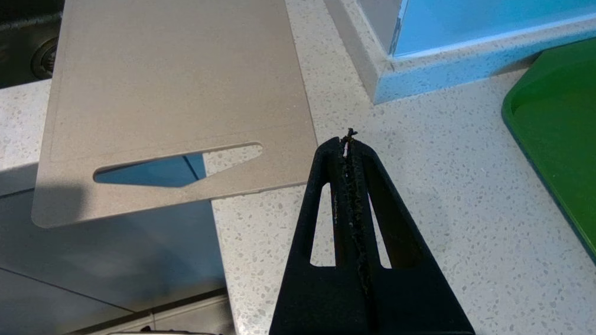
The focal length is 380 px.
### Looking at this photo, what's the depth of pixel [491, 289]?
Depth: 30.6 cm.

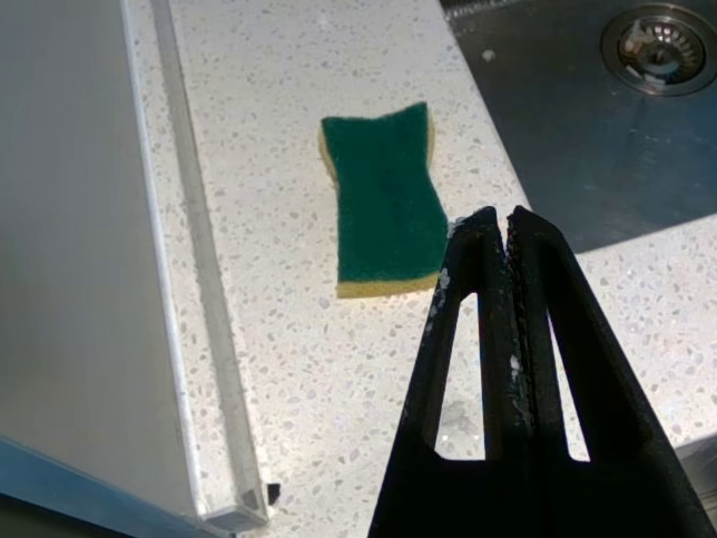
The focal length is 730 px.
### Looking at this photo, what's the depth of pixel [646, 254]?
Depth: 33.9 cm.

